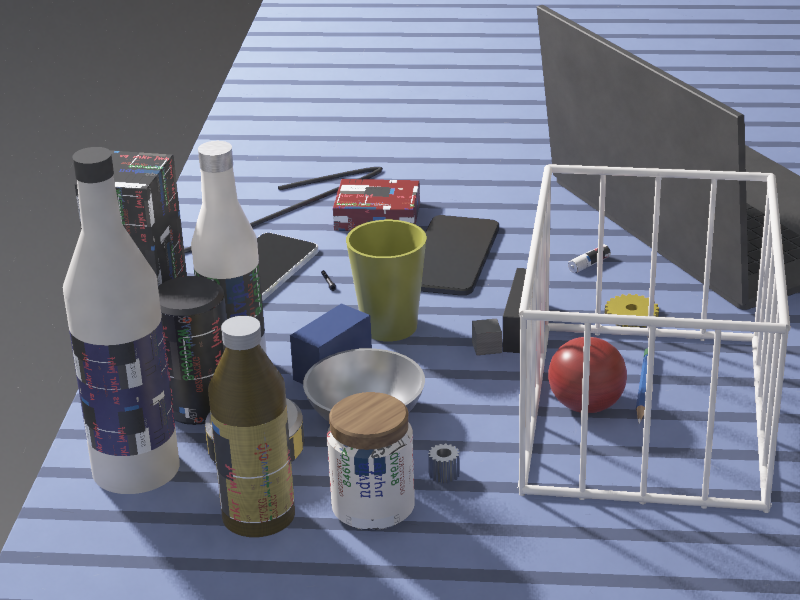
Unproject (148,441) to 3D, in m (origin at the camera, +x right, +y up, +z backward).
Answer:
(-0.211, -0.119, -1.365)

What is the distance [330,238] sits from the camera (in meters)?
1.769

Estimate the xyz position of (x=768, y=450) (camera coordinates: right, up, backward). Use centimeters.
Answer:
(31.0, -12.7, -136.9)

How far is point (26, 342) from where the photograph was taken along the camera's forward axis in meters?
2.768

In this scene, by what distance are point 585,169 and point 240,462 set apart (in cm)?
43.6

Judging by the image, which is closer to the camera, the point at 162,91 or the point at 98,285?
the point at 98,285

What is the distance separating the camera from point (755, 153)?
1.890m

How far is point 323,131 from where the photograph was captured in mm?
2008

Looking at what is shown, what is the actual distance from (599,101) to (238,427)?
0.626 meters

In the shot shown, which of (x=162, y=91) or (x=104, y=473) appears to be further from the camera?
(x=162, y=91)

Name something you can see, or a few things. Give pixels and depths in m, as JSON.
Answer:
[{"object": "bottle", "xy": [118, 342], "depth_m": 1.309}, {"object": "phone", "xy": [456, 253], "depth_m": 1.714}]

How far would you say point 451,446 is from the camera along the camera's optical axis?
1.392 meters

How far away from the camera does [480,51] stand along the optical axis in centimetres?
221.6

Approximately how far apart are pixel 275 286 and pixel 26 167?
1.826 metres

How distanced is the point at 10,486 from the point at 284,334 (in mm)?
972

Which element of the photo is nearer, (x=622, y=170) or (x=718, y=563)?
(x=718, y=563)

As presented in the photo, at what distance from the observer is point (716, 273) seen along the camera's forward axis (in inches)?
63.97

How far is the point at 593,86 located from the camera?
1.704m
